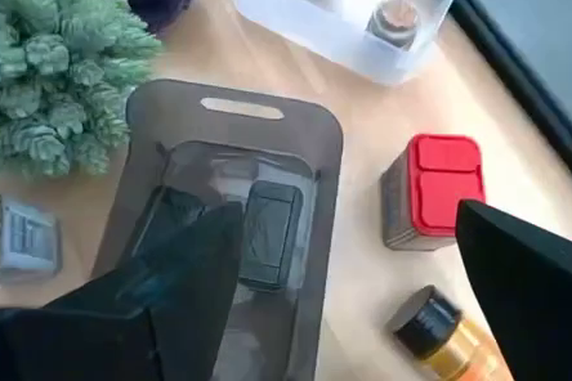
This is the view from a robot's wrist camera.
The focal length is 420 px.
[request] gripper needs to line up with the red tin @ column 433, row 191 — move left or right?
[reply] right
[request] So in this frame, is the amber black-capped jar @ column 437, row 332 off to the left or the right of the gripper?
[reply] right
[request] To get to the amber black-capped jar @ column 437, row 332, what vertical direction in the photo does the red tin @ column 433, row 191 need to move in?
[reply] down
